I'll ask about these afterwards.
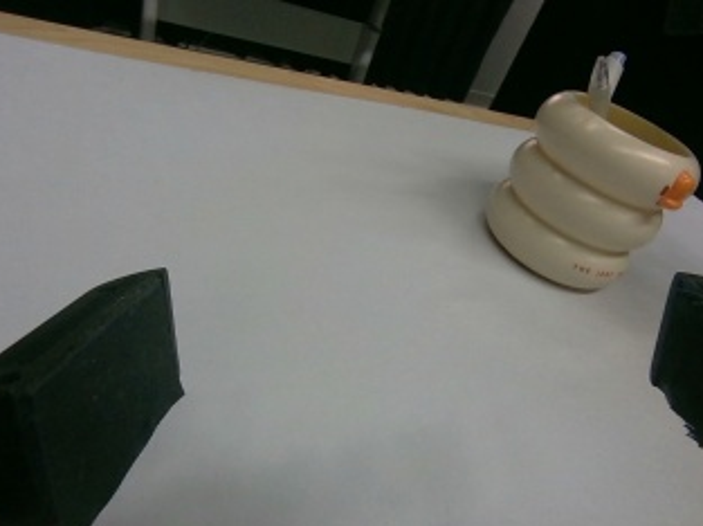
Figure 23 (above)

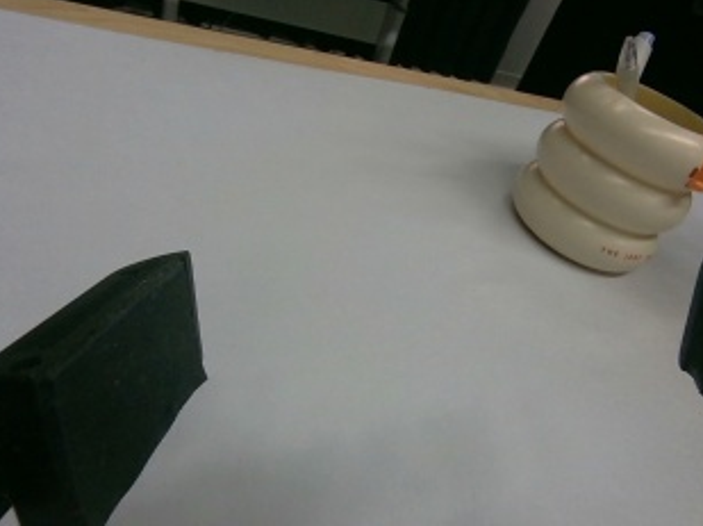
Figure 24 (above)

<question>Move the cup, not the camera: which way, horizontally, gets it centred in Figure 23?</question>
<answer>left</answer>
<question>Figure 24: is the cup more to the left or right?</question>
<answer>right</answer>
